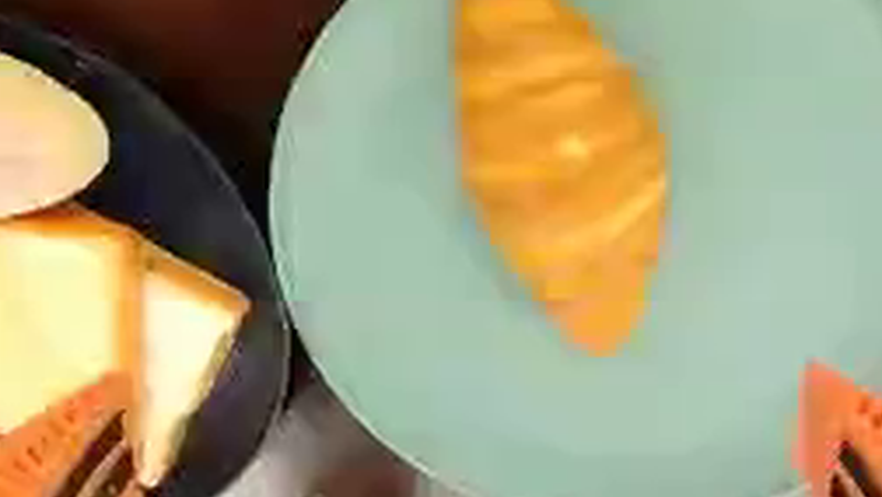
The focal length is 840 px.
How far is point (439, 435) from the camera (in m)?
0.356
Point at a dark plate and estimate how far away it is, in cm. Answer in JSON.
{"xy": [166, 187], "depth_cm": 34.1}
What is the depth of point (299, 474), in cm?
39.7
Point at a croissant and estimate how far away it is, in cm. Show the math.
Position in the image: (561, 138)
Endpoints: (463, 166), (661, 148)
Apparent span = √((661 - 463)² + (166 - 148)²) = 199 px
Actual span ≈ 6.5 cm
Depth = focal length · actual span / apparent span = 840 · 6.5 / 199 = 27.4 cm
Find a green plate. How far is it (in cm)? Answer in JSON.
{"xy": [827, 162], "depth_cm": 29.1}
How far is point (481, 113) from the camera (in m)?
0.270
